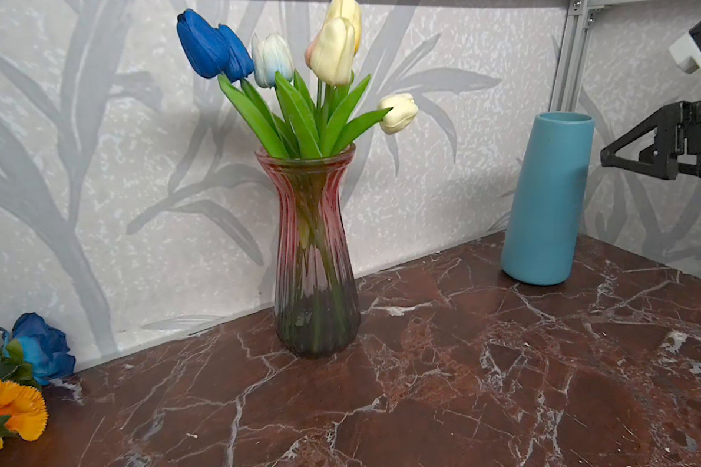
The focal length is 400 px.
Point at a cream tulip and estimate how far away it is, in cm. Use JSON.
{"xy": [328, 55], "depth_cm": 29.7}
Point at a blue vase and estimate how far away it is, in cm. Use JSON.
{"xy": [541, 238], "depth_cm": 55.3}
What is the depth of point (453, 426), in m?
0.376
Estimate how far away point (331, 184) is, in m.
0.390
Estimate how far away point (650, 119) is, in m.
0.399
